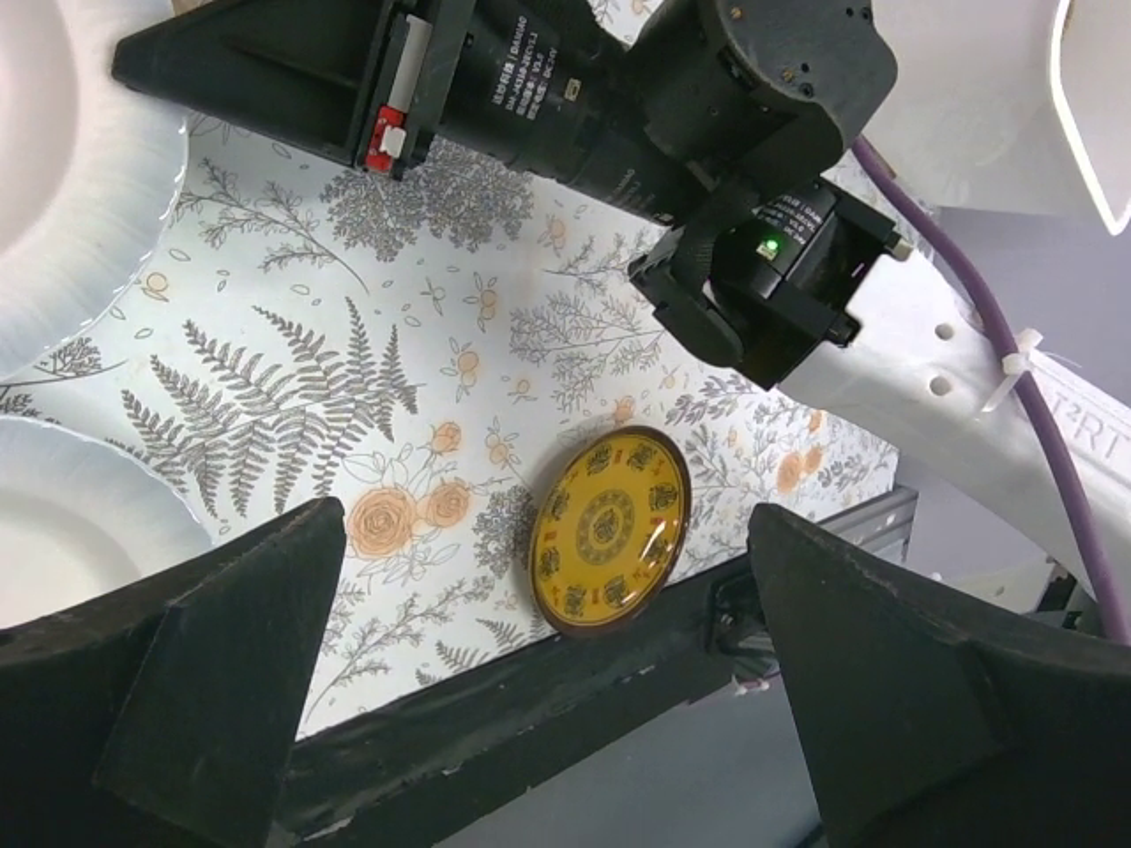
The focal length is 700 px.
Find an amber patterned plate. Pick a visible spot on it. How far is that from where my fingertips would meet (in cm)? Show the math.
Where the fingertips would meet: at (545, 514), depth ≈ 14.9 cm
Amber patterned plate: at (610, 529), depth ≈ 48.7 cm
Ahead = object depth − fingertip depth = 48.7 − 14.9 = 33.8 cm
Right of the fingertips ≈ 4.3 cm
Down from the fingertips ≈ 5.1 cm
Distance = √(ahead² + right² + down²) = √(33.8² + 4.3² + 5.1²) = 34.5 cm
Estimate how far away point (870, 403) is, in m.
0.279
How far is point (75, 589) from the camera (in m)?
0.278
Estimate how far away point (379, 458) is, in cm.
36.1
